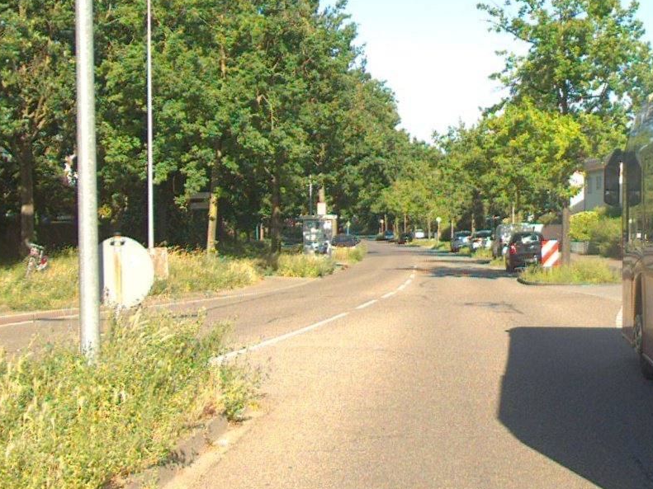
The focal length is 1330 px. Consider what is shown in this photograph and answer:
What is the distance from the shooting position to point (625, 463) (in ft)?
29.4

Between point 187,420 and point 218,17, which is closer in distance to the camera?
point 187,420

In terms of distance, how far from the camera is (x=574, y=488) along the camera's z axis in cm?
810

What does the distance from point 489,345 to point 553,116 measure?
23.9 m

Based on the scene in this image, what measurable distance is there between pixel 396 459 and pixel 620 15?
33.2 metres

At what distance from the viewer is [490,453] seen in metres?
9.37

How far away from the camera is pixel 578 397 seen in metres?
12.6

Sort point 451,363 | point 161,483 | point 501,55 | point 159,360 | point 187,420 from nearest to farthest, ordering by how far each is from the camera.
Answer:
point 161,483, point 187,420, point 159,360, point 451,363, point 501,55

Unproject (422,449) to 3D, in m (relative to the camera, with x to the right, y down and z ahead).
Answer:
(0.69, 1.41, 9.61)

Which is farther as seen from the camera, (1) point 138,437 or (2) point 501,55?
(2) point 501,55

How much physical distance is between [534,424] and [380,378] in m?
3.61

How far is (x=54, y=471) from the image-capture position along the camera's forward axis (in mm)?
6000

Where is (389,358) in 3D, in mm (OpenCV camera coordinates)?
(790, 1349, 16625)

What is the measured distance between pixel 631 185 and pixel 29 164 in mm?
37416

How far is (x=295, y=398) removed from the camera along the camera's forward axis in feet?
41.4

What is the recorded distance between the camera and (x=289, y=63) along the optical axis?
42850 mm

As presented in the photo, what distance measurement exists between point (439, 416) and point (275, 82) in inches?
1346

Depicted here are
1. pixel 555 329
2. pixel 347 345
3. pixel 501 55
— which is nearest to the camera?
pixel 347 345

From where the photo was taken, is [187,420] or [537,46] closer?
[187,420]

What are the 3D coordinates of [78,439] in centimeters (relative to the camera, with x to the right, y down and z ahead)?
(-130, 99, 721)

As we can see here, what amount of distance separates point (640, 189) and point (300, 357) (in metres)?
4.75

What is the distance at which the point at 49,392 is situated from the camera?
875 centimetres

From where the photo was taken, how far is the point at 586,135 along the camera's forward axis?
1615 inches
